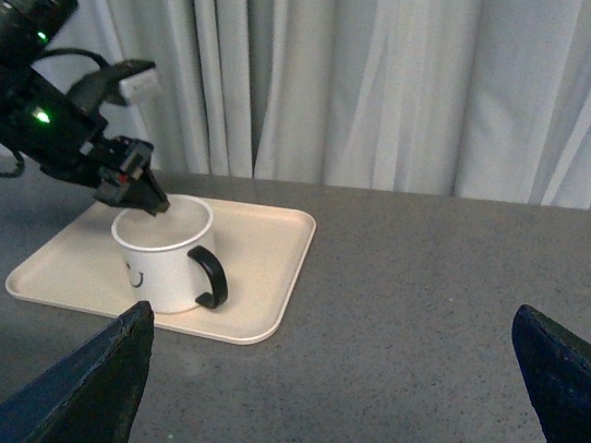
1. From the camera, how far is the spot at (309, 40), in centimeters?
55.4 cm
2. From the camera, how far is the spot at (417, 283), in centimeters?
47.1 cm
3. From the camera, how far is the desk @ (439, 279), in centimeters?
47.4 cm
